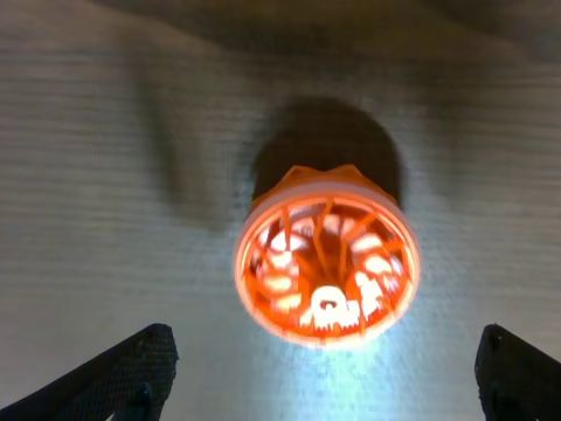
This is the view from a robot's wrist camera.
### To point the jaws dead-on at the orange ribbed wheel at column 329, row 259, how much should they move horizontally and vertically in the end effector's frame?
right by 0.3cm / up by 1.7cm

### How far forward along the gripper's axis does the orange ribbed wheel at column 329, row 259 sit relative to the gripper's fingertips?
1.3cm

